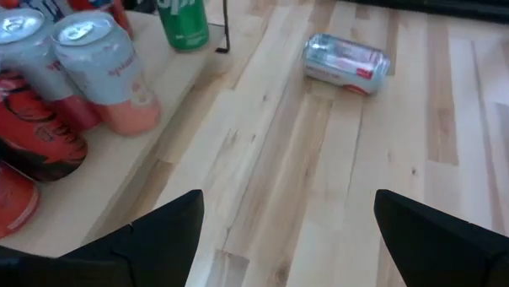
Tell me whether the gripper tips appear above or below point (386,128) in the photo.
below
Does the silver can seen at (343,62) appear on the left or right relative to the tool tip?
right
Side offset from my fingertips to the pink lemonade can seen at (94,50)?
15.7 centimeters left
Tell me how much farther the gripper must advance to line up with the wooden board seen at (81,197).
~15.1 centimeters
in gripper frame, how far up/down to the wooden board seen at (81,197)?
8.3 centimeters down
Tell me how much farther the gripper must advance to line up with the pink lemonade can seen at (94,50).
~15.1 centimeters
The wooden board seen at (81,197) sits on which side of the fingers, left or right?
left
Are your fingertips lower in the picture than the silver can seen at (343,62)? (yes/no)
yes
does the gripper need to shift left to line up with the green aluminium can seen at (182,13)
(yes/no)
yes
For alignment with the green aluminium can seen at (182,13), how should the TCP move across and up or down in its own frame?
12.3 centimeters left / 10.7 centimeters up
